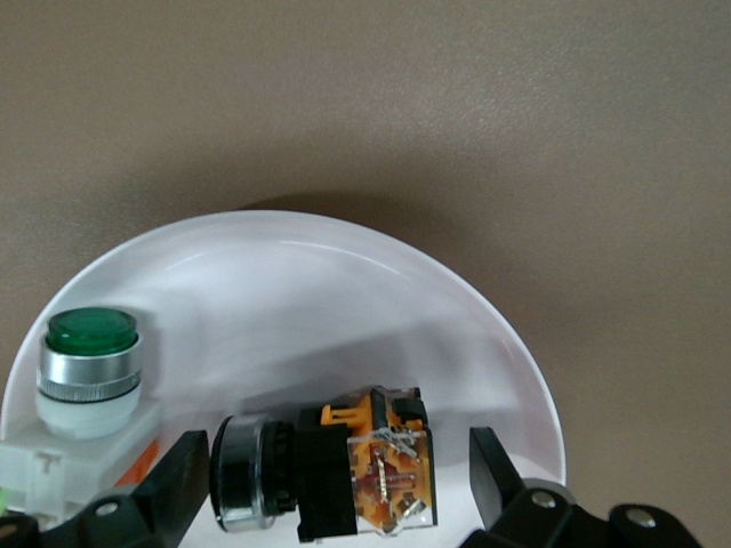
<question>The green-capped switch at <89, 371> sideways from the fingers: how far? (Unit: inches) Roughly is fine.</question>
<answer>left by 3 inches</answer>
